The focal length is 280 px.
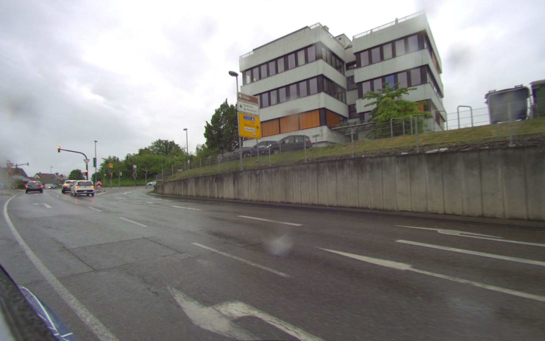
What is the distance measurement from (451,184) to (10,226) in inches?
547

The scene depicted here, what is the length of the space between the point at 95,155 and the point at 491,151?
53091 mm

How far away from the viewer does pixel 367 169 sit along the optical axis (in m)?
11.0

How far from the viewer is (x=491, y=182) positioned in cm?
818

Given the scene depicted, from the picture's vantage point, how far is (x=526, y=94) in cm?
983

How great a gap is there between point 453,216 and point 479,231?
2.44 ft

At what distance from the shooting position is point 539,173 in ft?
24.5

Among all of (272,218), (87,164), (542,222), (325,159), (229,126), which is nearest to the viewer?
(542,222)

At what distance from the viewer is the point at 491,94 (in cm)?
1037

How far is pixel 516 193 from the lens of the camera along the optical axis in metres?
7.79

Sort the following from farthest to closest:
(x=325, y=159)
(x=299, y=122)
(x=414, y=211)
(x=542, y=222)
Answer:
1. (x=299, y=122)
2. (x=325, y=159)
3. (x=414, y=211)
4. (x=542, y=222)

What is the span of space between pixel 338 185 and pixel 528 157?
19.7ft

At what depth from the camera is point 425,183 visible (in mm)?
9461

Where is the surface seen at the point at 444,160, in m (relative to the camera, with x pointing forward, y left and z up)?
(9.10, -5.65, 0.28)

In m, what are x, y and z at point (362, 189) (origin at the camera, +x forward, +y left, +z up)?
(11.17, -3.71, -0.76)

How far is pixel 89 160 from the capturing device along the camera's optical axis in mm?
44029

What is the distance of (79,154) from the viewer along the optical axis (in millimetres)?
43690

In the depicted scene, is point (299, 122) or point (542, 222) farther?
point (299, 122)

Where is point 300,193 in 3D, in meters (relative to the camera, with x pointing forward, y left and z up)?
(13.47, -1.52, -1.09)

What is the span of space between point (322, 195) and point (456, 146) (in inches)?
209

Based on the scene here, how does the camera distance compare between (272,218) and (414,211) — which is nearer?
(414,211)

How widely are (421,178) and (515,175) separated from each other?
2427mm

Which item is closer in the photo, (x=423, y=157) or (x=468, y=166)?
(x=468, y=166)
